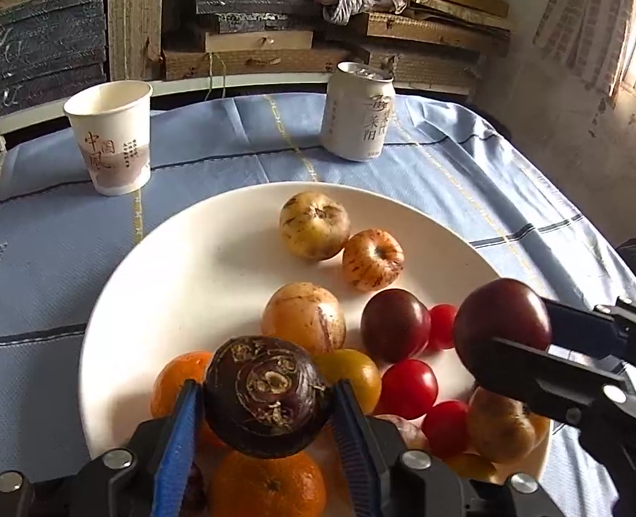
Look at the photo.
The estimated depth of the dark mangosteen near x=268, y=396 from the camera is 10.2 cm.
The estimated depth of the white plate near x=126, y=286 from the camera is 17.7 cm.
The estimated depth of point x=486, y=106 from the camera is 149.3 cm.
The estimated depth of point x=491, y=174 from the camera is 41.2 cm.
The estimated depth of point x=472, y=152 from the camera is 43.1 cm.
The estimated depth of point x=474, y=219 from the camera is 34.0 cm.
